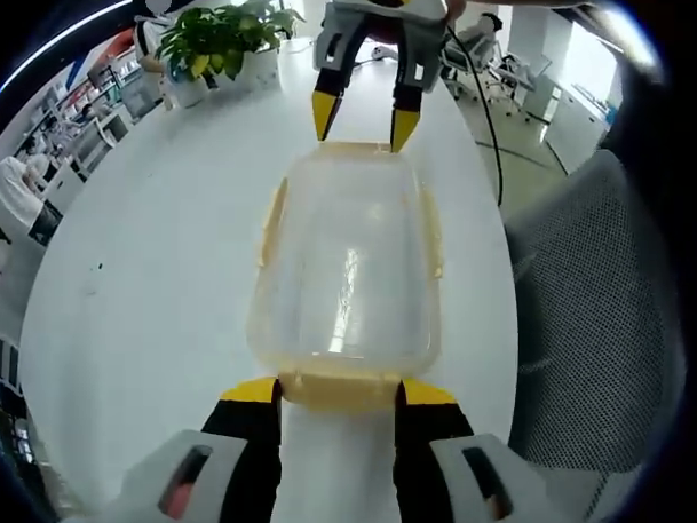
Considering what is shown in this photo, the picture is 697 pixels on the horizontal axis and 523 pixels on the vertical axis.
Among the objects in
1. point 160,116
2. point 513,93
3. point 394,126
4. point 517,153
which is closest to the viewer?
point 394,126

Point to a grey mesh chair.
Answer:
(585, 317)

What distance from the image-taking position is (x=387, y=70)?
0.553 m

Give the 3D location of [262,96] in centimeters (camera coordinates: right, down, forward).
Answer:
(-21.3, -42.0, 48.3)

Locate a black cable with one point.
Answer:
[486,109]

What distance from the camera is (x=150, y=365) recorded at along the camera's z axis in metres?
0.183

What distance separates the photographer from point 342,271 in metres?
0.205

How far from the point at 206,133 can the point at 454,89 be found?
3.031 meters

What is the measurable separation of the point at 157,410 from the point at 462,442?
27.9 cm

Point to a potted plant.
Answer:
(219, 42)

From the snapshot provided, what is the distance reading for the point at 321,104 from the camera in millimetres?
173

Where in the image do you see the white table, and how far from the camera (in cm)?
[139,284], 23.4 cm

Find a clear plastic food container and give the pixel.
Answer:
(345, 271)

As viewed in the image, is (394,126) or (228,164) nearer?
(394,126)

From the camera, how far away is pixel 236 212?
0.279 metres

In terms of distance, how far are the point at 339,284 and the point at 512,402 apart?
0.200 metres

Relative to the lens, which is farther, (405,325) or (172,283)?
(172,283)

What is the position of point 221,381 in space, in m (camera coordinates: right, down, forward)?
(-0.116, 0.110, 0.181)

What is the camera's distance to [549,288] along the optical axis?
0.197m

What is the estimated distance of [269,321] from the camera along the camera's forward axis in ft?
0.615

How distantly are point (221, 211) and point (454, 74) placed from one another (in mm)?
3481

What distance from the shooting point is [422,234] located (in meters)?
0.235
